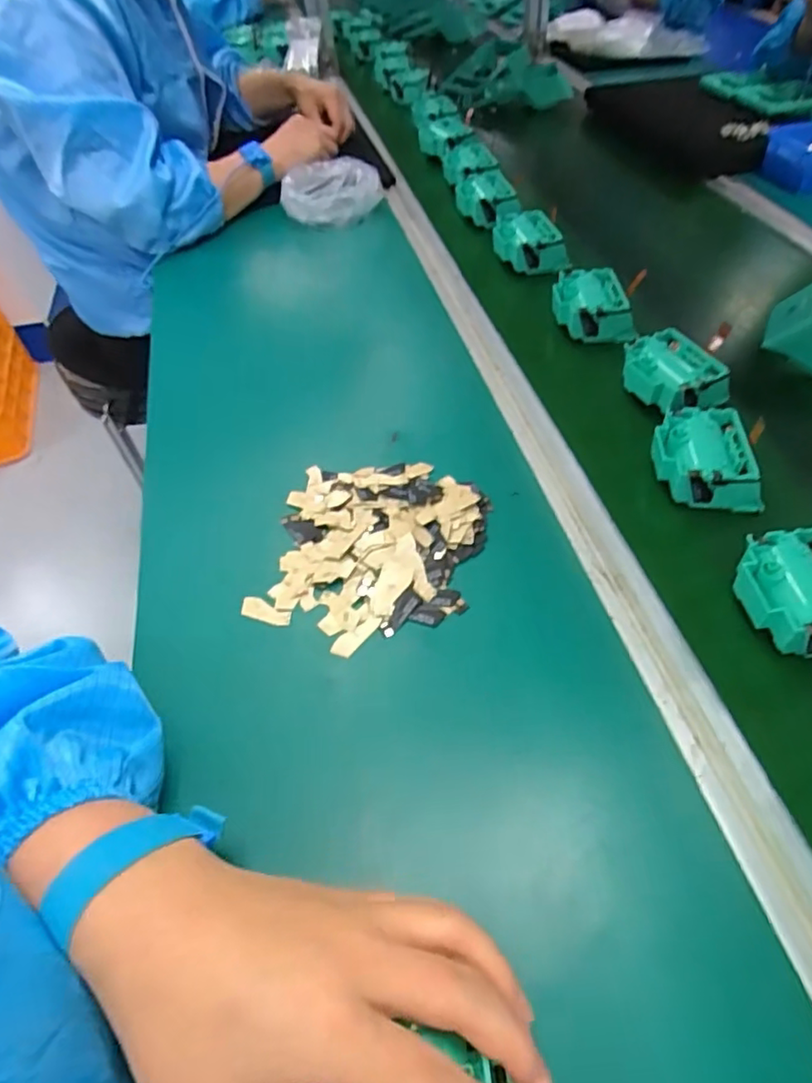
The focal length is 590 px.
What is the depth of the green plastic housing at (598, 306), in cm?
58.9
